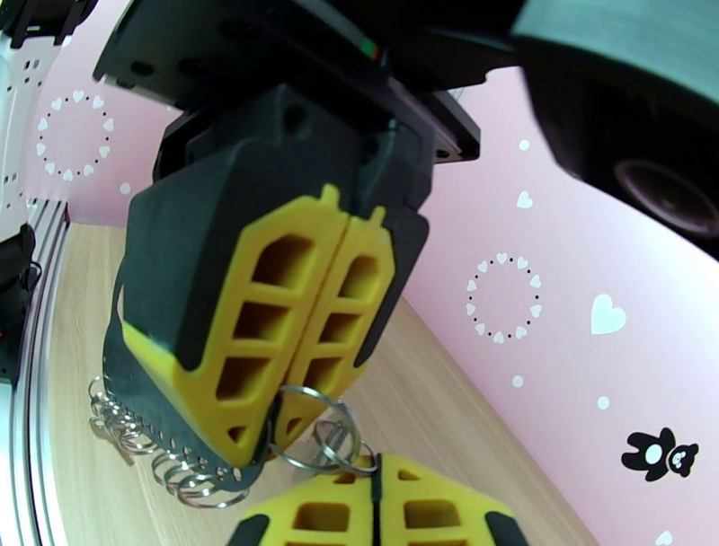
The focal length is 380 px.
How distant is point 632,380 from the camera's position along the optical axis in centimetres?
48.4

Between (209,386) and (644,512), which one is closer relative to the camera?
(209,386)

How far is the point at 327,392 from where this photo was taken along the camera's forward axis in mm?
86

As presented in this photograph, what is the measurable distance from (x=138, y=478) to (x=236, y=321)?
1.108ft

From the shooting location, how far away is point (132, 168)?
56.5 centimetres

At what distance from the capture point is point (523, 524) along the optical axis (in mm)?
439

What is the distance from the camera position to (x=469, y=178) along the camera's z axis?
0.78 m

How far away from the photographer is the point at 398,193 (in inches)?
2.98

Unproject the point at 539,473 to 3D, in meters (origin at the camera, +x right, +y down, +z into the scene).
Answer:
(0.300, 0.341, 0.556)

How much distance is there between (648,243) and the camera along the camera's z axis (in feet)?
1.58

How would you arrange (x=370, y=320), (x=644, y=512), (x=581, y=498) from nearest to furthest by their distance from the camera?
(x=370, y=320), (x=644, y=512), (x=581, y=498)

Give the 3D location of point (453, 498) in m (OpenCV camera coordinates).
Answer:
(0.017, 0.045, 0.068)

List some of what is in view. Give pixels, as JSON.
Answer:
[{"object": "keyring", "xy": [136, 440]}]

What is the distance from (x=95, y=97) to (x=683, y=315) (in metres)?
1.03

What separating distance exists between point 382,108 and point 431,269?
0.77 m

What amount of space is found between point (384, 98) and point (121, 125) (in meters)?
0.67

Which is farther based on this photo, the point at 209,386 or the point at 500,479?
the point at 500,479

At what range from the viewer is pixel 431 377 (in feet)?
2.15
